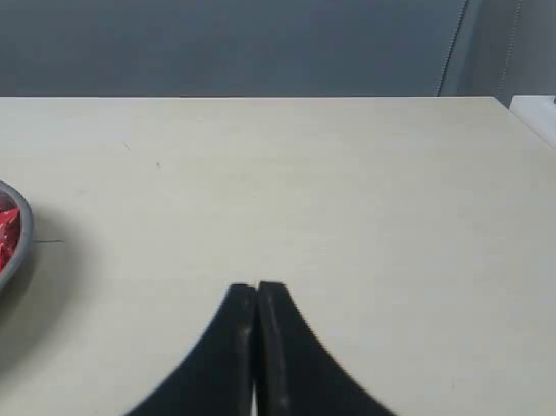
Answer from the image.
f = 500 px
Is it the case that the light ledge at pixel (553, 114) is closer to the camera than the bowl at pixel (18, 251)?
no

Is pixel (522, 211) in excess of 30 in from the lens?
no

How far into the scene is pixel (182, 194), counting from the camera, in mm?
Estimated at 475 mm.

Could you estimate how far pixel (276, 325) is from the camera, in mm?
Maybe 95 mm.

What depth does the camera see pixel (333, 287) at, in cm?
I'd estimate 38.4 cm.

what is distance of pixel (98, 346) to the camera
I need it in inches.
Close to 13.0 in.

